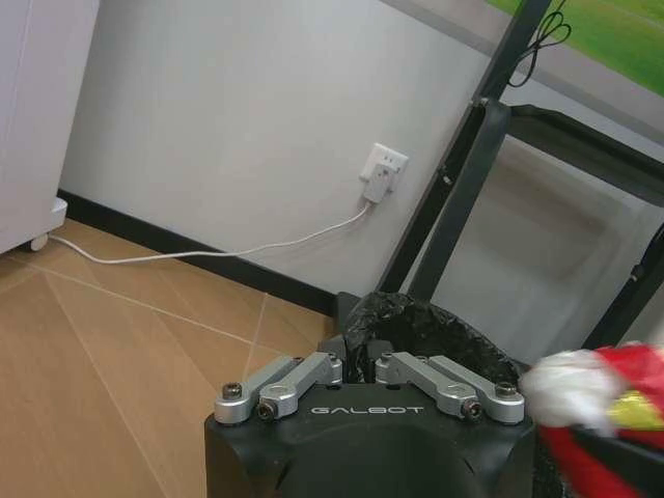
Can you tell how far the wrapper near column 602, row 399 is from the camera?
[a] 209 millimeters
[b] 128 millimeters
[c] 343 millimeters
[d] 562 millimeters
[a] 209 millimeters
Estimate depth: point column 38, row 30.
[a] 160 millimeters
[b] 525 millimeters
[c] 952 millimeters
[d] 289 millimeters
[b] 525 millimeters
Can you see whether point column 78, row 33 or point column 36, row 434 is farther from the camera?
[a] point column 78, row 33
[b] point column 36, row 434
[a] point column 78, row 33
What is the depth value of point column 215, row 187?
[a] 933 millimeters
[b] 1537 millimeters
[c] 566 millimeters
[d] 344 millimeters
[a] 933 millimeters
